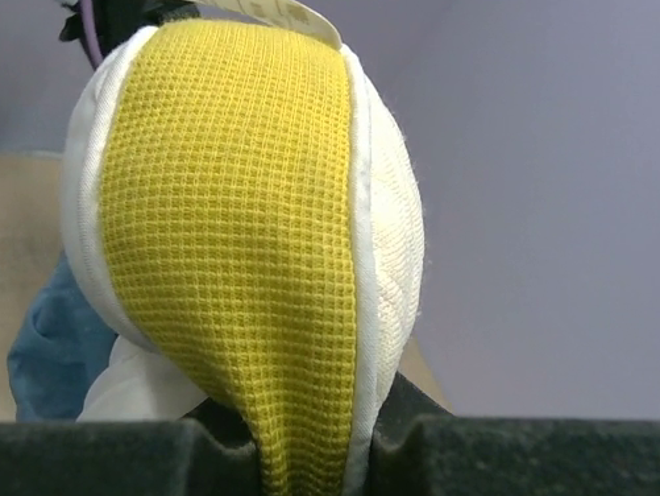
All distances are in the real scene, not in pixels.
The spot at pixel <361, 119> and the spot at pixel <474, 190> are 0.781 m apart.
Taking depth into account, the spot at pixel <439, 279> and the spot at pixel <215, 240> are 0.829 m apart.
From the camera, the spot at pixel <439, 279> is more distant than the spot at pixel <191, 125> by 0.799 m.
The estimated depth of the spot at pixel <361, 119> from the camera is 0.080 m.
